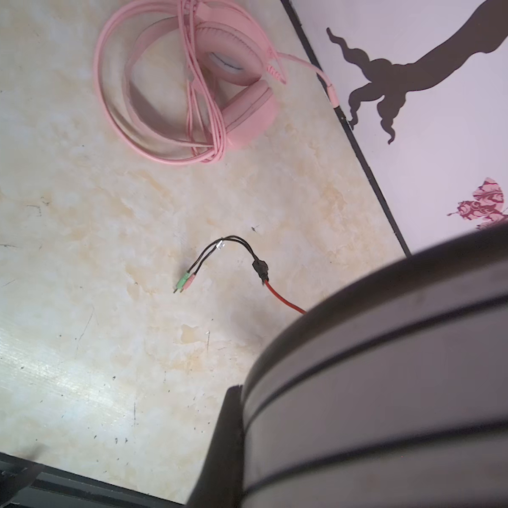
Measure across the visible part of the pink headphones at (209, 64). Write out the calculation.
True span: about 21.7 cm
Opposite edges: (105, 112), (268, 38)
Apparent span = sqrt((268 - 105)^2 + (112 - 38)^2) = 179 px
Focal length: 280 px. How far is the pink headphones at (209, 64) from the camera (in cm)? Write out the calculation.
Depth = focal length * true span / apparent span = 280 * 21.7 / 179 = 33.9 cm
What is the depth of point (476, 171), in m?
0.56
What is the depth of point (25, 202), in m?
0.32
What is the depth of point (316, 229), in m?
0.59
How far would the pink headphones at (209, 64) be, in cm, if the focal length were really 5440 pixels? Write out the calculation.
Depth = focal length * true span / apparent span = 5440 * 21.7 / 179 = 659.5 cm
